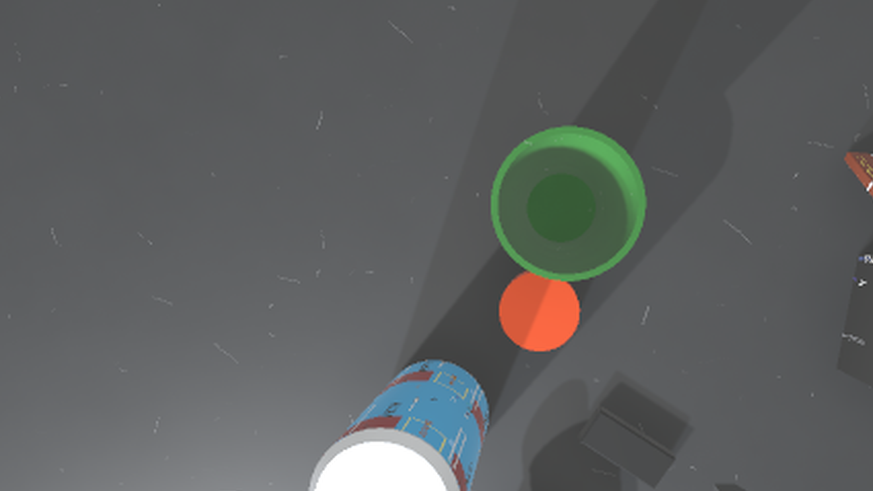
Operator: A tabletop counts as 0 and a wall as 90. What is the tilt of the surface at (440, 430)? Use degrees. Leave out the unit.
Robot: 90
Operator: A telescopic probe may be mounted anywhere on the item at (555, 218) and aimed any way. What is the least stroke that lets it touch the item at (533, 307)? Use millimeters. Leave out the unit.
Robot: 12
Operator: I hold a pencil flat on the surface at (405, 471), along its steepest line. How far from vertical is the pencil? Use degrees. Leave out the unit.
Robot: 90
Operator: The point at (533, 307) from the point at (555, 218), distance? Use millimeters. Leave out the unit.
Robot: 54
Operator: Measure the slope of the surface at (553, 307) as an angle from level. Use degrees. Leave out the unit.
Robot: 0
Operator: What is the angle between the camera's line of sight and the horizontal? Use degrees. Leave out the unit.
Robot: 79
